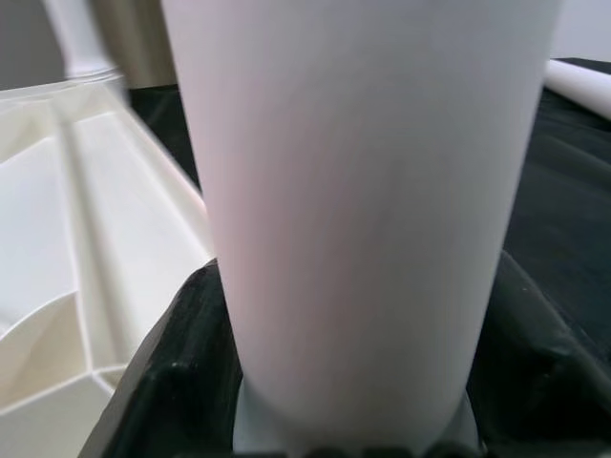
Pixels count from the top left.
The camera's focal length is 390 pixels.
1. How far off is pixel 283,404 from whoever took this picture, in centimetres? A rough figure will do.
6
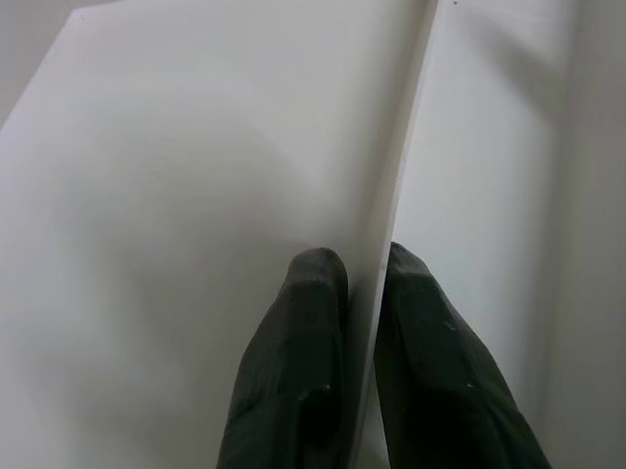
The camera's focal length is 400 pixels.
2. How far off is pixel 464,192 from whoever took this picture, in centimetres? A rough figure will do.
11
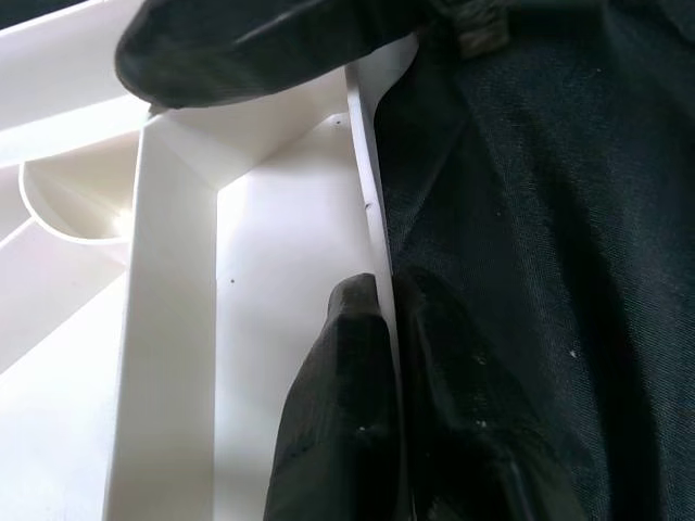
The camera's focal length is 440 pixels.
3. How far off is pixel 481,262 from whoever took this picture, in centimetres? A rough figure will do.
12
